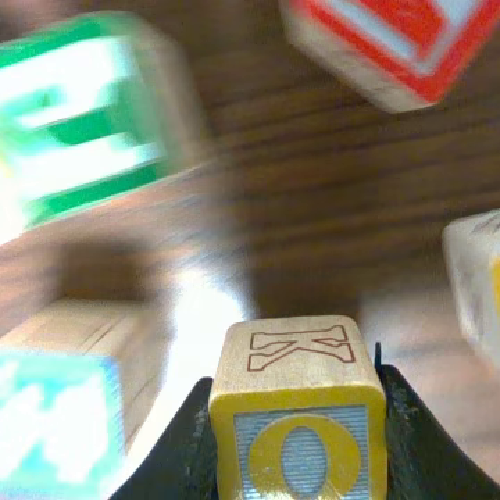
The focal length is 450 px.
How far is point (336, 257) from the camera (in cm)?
11.8
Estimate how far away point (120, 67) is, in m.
0.080
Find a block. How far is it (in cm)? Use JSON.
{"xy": [296, 400], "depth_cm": 7.7}
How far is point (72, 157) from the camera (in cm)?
8.5
